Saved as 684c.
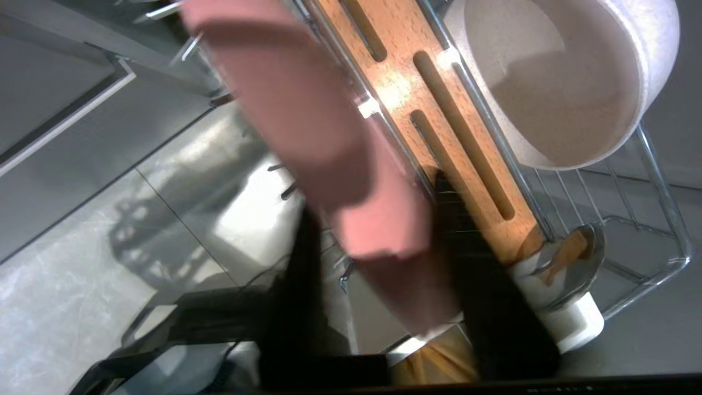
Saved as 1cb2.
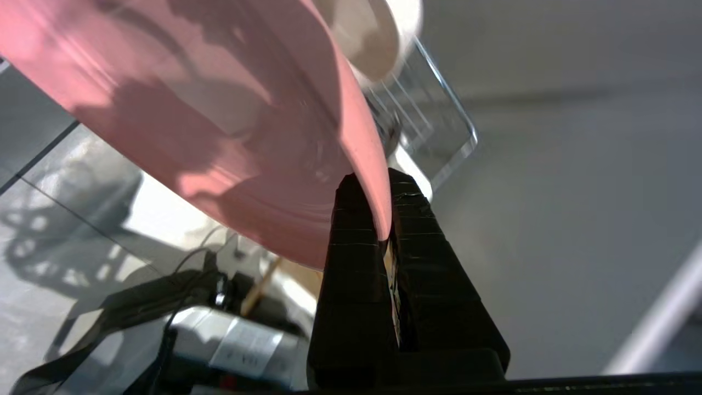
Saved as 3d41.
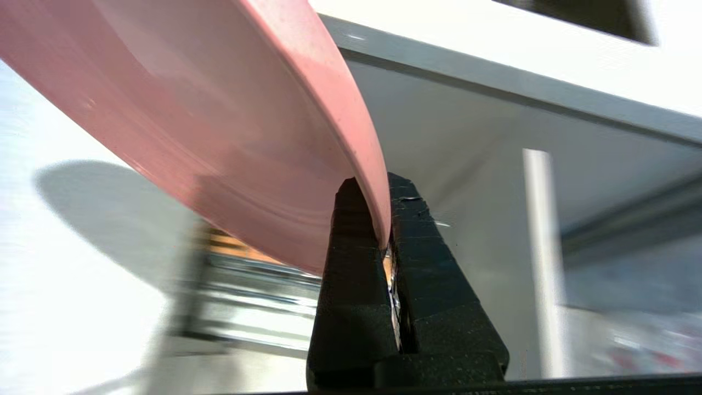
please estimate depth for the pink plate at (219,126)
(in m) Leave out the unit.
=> 0.197
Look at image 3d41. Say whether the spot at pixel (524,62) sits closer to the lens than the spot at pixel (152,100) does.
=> nope
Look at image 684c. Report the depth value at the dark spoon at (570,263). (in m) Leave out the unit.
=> 0.188
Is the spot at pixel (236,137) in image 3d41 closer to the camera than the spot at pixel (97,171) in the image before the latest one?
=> yep
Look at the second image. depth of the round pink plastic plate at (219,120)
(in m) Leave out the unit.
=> 0.194
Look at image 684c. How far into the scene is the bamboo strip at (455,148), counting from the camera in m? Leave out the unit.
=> 0.199
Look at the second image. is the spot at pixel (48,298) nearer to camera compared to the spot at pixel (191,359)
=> nope
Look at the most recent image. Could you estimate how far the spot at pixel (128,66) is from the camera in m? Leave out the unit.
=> 0.185
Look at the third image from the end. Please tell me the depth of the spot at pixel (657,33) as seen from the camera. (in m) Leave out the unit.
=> 0.139
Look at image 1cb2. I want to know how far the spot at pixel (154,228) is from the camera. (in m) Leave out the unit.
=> 0.798
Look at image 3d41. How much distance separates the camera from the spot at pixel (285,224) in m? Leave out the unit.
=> 0.212
